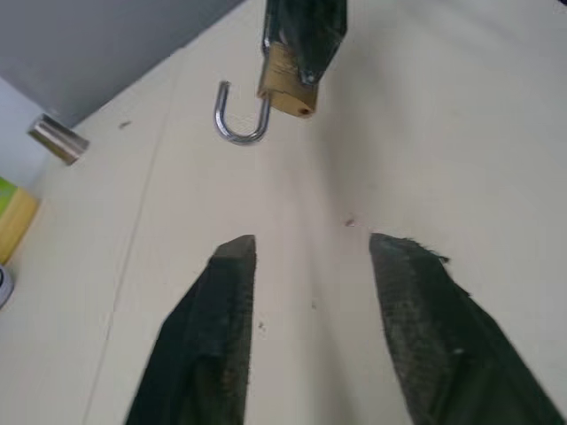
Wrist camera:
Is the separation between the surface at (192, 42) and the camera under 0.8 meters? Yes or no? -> yes
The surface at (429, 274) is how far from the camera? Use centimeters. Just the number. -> 7.2
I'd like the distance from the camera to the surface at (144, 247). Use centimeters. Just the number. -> 31.2
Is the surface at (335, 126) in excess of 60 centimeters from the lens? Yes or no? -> no
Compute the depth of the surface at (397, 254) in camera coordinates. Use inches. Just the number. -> 3.3
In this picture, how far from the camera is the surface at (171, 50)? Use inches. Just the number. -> 24.3
